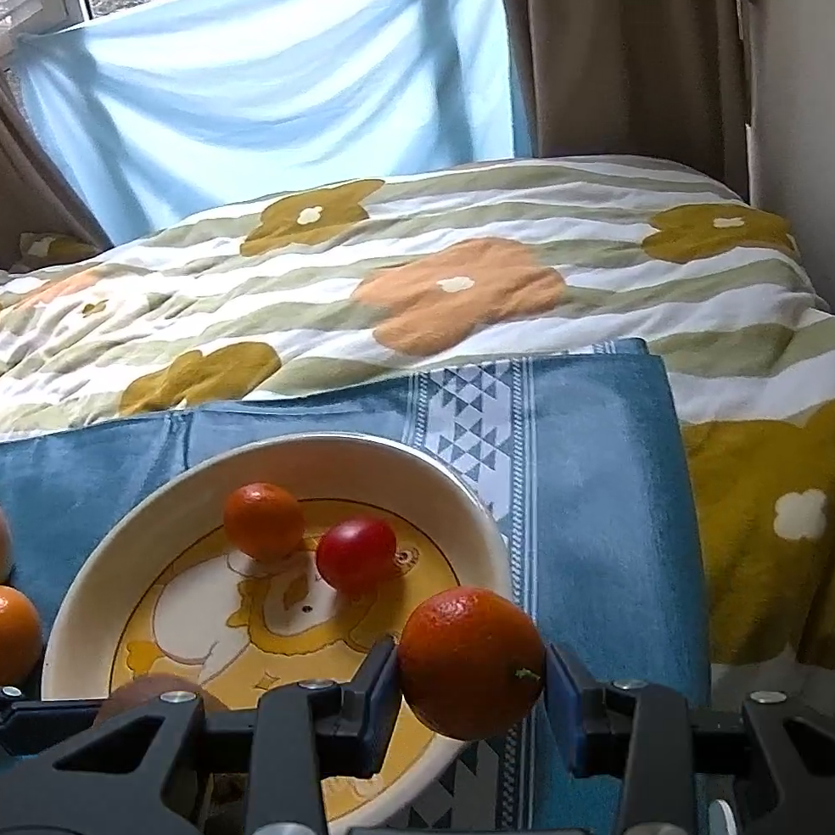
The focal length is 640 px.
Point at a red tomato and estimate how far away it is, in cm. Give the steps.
Position in the image: (357, 549)
Edges: (322, 578), (393, 531)
Size in the image = sqrt((393 - 322)^2 + (578 - 531)^2) = 85 px
Physical size: about 3.5 cm
Distance from the camera = focal length * physical size / size in the image = 640 * 3.5 / 85 = 26.4 cm
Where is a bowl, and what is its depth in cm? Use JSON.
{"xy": [164, 599], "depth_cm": 27.9}
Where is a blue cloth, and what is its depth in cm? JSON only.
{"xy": [173, 109], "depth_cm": 128.8}
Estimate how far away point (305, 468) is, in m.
0.300
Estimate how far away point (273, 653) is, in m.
0.252
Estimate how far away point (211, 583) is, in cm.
28.3
